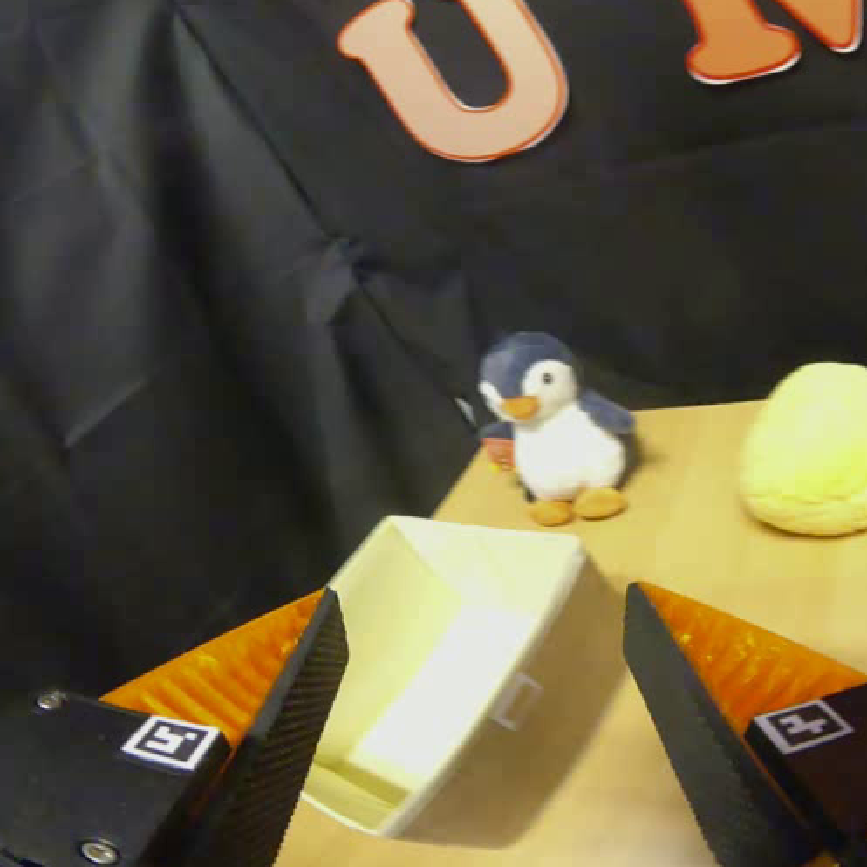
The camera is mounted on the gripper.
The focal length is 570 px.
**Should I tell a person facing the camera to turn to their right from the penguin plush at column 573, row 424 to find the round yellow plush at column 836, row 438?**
no

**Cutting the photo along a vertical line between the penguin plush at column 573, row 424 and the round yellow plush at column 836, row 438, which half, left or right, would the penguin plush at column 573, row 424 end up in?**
left

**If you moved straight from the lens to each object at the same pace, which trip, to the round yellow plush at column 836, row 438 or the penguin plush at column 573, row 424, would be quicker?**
the round yellow plush

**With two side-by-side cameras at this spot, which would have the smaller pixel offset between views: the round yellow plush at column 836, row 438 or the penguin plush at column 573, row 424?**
the penguin plush

